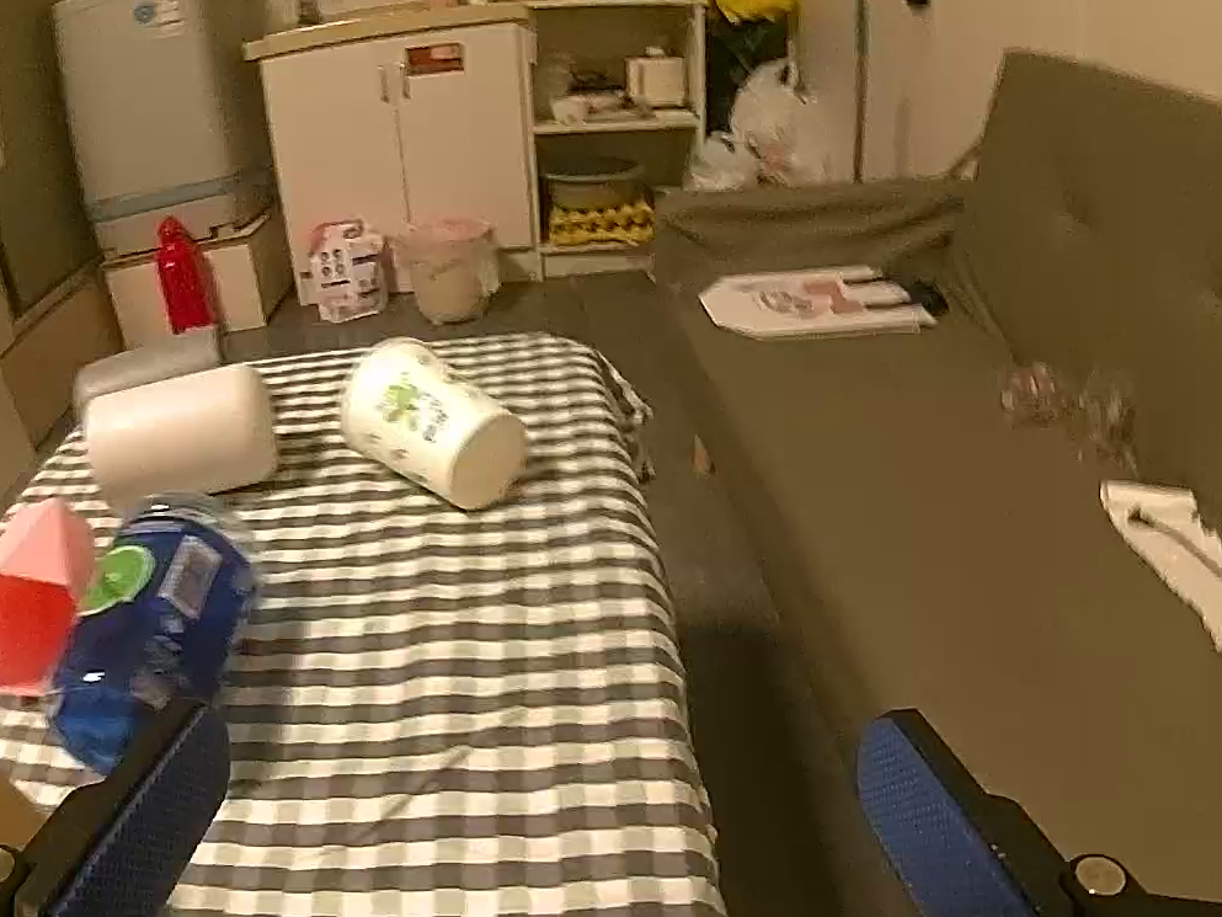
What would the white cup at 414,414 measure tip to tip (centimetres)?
It comes to about 10.1 cm.
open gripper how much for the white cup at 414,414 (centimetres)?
Looks like 5.5 cm.
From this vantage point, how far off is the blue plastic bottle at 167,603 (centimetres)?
About 24.5 cm.
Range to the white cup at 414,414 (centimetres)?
It's about 36.5 cm away.
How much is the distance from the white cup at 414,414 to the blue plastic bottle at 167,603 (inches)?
6.2 in or so.
